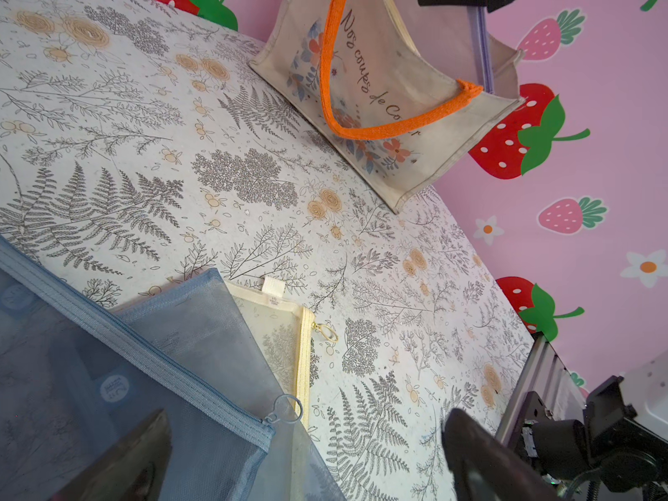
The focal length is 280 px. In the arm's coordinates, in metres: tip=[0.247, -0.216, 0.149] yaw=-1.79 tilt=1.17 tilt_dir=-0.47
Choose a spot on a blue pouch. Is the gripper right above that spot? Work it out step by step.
Blue pouch: at (29, 347)
Where the gripper would land: (207, 450)
Error right in the image ≈ -0.117 m
Error up in the image ≈ 0.046 m
Image right, in the arm's axes = (cos(yaw), sin(yaw)) = (cos(-1.79), sin(-1.79)) = (-0.217, -0.976)
Image up, in the arm's axes = (-sin(yaw), cos(yaw)) = (0.976, -0.217)
Move = error right × image right + error up × image up = -0.117 × (-0.217, -0.976) + 0.046 × (0.976, -0.217) = (0.070, 0.104) m
New position = tip + move = (0.247, -0.216) + (0.070, 0.104) = (0.317, -0.112) m
Distance to move = √(0.070² + 0.104²) = 0.125 m
Lined up (within 0.02 m)? 0.125 ≥ 0.02, so no
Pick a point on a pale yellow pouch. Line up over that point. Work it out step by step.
Pale yellow pouch: at (280, 330)
Where the gripper would land: (207, 450)
Error right in the image ≈ 0.047 m
Error up in the image ≈ 0.089 m
Image right, in the arm's axes = (cos(yaw), sin(yaw)) = (cos(-1.79), sin(-1.79)) = (-0.217, -0.976)
Image up, in the arm's axes = (-sin(yaw), cos(yaw)) = (0.976, -0.217)
Move = error right × image right + error up × image up = 0.047 × (-0.217, -0.976) + 0.089 × (0.976, -0.217) = (0.077, -0.065) m
New position = tip + move = (0.247, -0.216) + (0.077, -0.065) = (0.324, -0.281) m
Distance to move = √(0.077² + (-0.065)²) = 0.101 m
Already lined up (within 0.02 m)? 0.101 ≥ 0.02, so no
